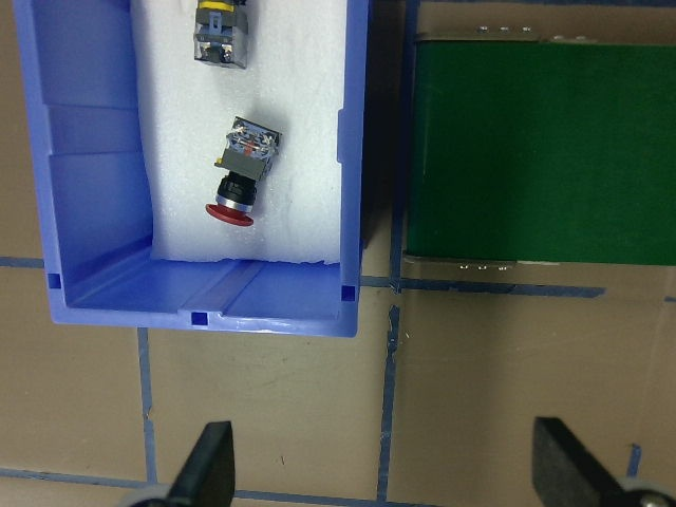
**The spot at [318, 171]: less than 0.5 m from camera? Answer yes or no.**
Yes

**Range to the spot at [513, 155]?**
Relative to the camera, the spot at [513, 155] sits at a depth of 0.336 m.

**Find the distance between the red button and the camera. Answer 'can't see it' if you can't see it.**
The red button lies at roughly 0.366 m from the camera.

